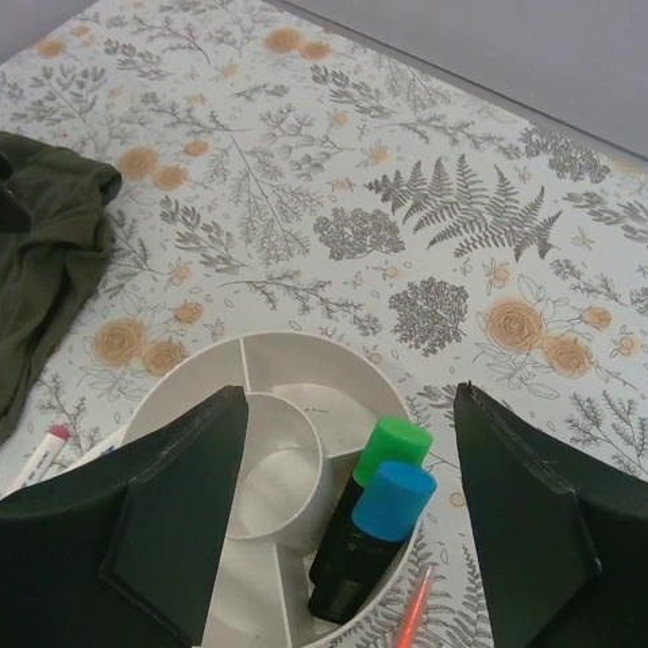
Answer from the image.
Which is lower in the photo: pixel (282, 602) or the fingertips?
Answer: In the photo, pixel (282, 602) appears lower than the fingertips.
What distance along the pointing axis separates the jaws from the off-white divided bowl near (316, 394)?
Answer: About 10.0 cm, forward only.
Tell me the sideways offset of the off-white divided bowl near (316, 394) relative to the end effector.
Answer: Roughly 2.2 cm left.
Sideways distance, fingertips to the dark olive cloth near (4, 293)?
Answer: Should be 24.9 cm left.
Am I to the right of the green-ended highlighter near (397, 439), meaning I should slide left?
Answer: no
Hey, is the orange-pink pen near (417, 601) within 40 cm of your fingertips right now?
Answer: yes
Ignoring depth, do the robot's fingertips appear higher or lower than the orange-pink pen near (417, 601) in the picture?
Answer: In the picture, the robot's fingertips appear higher than the orange-pink pen near (417, 601).
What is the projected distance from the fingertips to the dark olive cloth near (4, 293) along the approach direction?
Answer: 17.8 cm.
